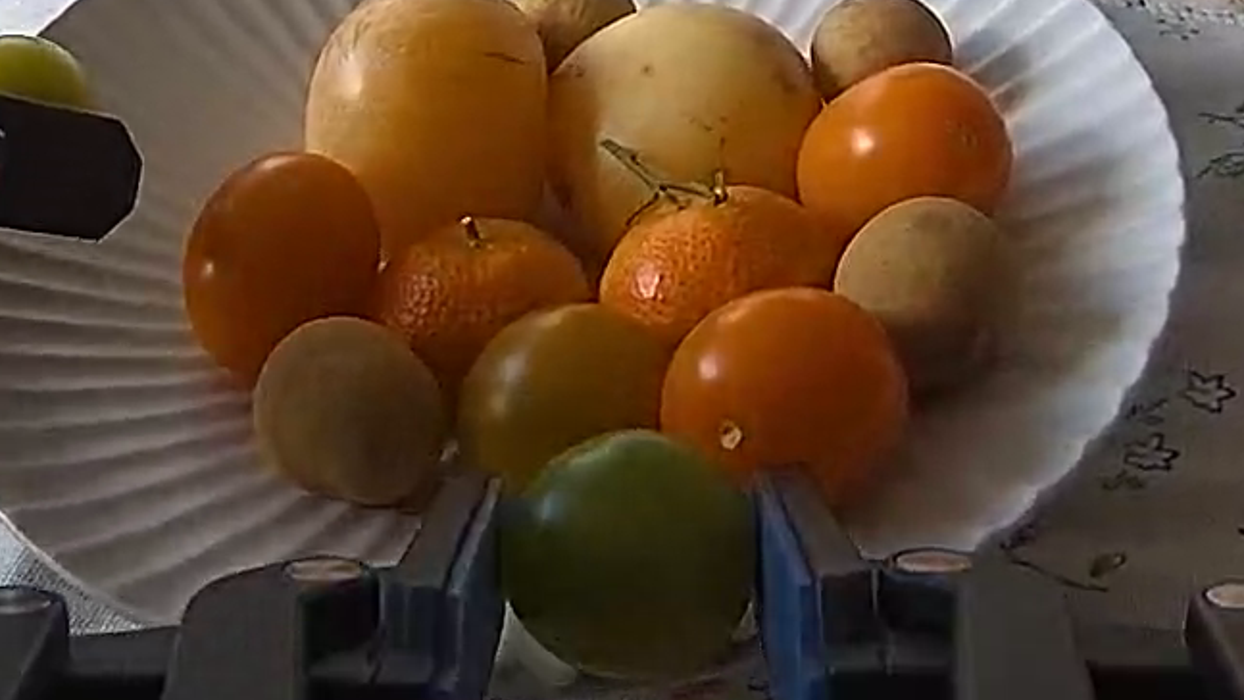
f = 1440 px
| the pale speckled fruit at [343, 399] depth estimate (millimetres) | 186 |
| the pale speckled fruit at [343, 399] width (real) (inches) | 1 |
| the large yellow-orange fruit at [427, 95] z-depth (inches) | 9 |
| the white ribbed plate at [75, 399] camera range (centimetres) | 20 |
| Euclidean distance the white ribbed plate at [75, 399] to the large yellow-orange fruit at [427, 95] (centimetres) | 7 |
